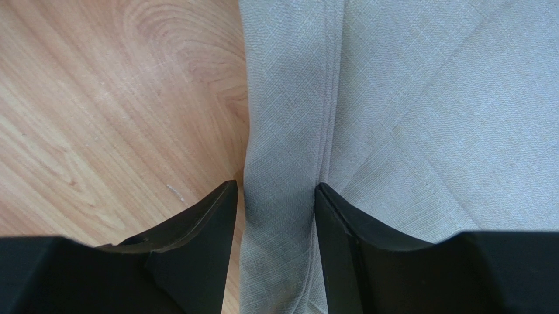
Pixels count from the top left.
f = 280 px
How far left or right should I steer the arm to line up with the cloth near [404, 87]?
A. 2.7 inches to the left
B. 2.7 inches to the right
B
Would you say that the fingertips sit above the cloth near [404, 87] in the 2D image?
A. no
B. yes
A
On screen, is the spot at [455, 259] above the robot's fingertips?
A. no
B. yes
A
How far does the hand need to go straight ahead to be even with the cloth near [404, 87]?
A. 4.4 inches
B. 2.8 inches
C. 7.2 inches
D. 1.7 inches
D
